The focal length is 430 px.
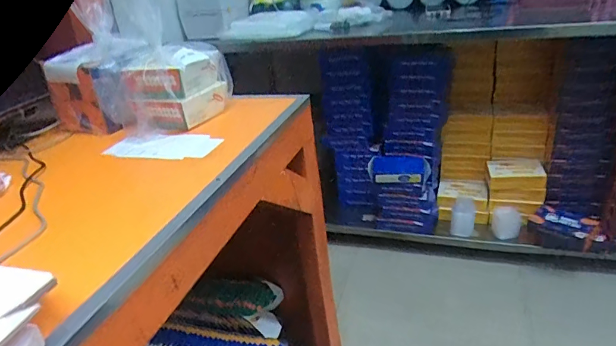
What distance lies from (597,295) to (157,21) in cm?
181.6

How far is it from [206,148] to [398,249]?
1275 mm

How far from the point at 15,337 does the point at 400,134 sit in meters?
1.47

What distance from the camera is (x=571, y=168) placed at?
4.976ft

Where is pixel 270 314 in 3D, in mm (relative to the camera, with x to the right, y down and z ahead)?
(-89, 333, 1001)

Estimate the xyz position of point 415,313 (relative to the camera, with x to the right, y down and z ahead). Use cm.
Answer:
(37.1, 48.6, 147.2)

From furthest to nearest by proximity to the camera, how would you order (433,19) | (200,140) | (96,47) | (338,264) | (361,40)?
(338,264)
(433,19)
(361,40)
(96,47)
(200,140)

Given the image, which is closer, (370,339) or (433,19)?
(370,339)

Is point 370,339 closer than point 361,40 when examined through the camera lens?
No

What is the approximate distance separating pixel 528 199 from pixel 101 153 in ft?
4.95

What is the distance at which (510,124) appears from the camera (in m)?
1.62

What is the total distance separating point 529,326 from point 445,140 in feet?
2.37

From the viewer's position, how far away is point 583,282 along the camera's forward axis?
1496 mm

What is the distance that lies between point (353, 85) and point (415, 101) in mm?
230

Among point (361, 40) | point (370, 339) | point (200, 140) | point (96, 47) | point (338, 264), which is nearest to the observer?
point (200, 140)

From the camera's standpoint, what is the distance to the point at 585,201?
145.9 cm

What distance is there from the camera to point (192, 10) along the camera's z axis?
152.1 cm

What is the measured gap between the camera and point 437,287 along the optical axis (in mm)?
1549

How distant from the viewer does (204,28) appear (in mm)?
1548

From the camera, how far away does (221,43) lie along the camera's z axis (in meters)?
1.60

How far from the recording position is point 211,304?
36.19 inches

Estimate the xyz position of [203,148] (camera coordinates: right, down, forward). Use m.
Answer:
(-0.142, -0.034, 0.579)

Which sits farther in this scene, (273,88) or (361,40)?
(273,88)
